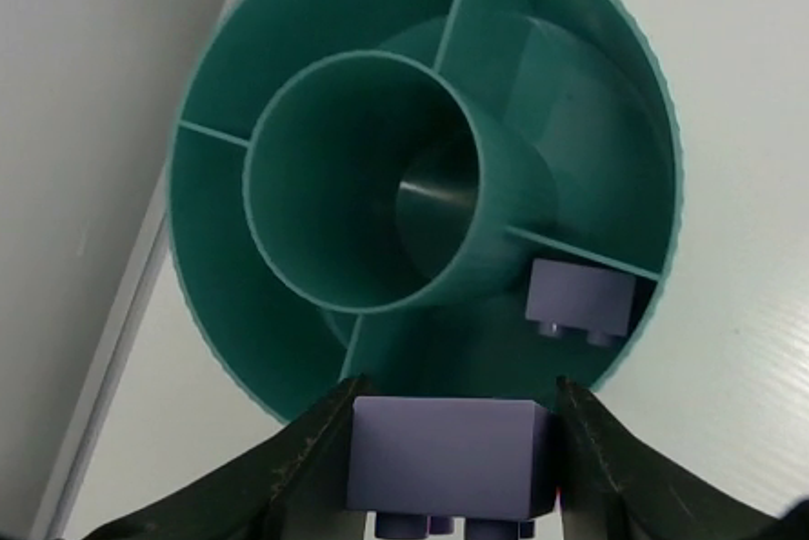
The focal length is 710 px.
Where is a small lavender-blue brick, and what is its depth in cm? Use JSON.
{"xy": [442, 459], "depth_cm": 11.4}
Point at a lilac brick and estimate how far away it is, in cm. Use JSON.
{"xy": [571, 295], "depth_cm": 21.5}
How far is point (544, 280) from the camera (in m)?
0.217
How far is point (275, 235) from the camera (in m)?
0.181
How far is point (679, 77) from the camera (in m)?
0.261
